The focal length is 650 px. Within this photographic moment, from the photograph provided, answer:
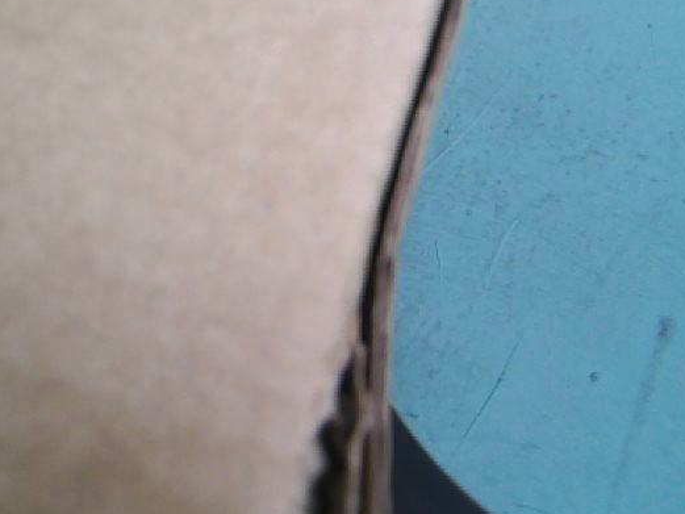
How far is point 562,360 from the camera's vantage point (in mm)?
262

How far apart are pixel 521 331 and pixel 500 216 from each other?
0.05 m

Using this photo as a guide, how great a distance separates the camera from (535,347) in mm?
262

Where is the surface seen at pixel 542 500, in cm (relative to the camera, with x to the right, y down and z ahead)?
(7.3, 8.9, 24.5)

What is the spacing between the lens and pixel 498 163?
0.28 metres

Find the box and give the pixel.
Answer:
(117, 260)

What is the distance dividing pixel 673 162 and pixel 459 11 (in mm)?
118

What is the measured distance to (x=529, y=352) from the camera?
26.1cm

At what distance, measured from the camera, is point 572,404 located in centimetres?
25.8

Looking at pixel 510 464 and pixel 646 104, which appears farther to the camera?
pixel 646 104

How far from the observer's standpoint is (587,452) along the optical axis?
25.3cm

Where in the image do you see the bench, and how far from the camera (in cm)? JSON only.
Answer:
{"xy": [575, 221], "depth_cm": 28.2}

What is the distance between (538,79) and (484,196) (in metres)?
0.07

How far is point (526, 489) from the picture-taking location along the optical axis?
0.24 m

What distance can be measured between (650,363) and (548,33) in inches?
6.11

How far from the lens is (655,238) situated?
28.5 centimetres

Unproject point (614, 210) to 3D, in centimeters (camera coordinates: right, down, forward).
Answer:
(11.6, -2.0, 28.6)
